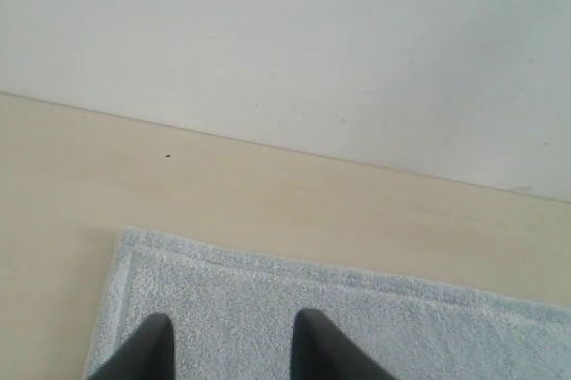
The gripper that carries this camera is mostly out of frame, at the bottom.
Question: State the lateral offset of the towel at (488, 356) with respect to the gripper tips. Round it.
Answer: right 21 cm

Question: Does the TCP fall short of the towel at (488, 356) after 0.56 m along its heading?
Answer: no

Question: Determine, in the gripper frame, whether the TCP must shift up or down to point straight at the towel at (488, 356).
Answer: down

